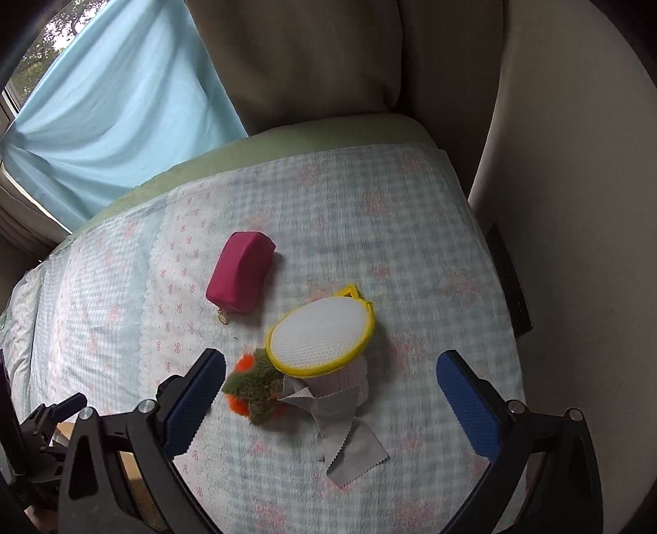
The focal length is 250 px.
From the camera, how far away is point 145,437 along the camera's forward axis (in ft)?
0.17

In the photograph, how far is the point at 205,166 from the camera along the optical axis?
18.42 inches

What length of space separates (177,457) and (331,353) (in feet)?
0.99

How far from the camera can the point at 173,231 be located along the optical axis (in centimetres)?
40.5

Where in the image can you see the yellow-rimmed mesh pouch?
(320, 330)

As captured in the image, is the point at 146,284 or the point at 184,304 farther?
the point at 146,284

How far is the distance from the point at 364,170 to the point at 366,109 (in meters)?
0.21

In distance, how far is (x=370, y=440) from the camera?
224 mm

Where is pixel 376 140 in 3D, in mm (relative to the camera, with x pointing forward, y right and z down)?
(401, 86, -255)

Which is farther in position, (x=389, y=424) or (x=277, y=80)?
(x=277, y=80)

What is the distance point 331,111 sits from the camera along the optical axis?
1.499 feet

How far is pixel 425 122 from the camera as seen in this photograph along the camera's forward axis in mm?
440

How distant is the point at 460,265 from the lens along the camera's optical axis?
0.28 meters

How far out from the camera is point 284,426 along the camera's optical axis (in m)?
0.25

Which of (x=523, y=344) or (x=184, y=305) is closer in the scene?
(x=184, y=305)

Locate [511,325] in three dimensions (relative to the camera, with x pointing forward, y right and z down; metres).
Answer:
(0.231, 0.209, 0.052)

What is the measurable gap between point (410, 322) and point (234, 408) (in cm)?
21.0

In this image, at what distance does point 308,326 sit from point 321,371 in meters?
0.05
